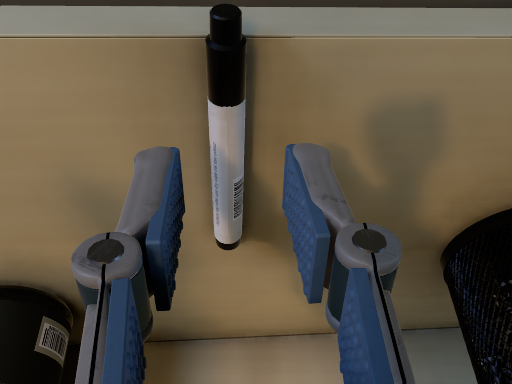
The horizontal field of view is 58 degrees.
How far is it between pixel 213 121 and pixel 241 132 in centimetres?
1.2

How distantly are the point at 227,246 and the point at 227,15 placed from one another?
0.118 metres

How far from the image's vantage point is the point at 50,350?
253 mm

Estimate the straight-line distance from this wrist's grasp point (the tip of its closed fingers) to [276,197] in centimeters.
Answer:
8.6

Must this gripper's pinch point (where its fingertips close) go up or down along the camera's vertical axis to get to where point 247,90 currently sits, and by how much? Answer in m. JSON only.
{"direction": "up", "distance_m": 0.042}

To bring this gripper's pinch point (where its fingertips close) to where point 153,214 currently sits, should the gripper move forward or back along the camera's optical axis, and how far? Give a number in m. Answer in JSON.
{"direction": "back", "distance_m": 0.024}

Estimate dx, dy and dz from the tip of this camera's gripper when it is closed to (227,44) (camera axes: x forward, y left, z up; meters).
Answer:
(0.009, 0.003, 0.050)

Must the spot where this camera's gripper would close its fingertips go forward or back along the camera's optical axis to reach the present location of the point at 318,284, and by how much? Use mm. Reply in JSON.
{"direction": "back", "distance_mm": 20}

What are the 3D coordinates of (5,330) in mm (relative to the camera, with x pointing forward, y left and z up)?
(242, 132, -73)

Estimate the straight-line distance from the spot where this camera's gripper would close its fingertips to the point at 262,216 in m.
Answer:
0.096

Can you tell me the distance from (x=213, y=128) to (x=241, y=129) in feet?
0.035

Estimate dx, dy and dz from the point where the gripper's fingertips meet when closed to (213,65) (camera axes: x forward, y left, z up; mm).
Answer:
(14, 8, 45)

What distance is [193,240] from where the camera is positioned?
0.795 ft

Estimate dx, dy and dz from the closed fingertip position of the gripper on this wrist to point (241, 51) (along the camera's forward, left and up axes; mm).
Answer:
(12, -2, 49)

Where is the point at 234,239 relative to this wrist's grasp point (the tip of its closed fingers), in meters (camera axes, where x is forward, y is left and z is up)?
(0.086, 0.004, -0.019)

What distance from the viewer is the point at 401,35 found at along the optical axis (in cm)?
16.0

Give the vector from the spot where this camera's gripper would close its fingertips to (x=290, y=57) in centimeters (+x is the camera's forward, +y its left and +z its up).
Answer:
(2.8, -1.8, 5.2)

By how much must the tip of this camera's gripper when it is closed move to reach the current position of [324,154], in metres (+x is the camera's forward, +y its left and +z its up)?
(0.000, -0.026, 0.015)

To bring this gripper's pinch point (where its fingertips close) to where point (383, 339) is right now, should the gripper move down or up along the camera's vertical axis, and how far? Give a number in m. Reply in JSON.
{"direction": "down", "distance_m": 0.023}

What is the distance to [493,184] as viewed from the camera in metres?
0.224
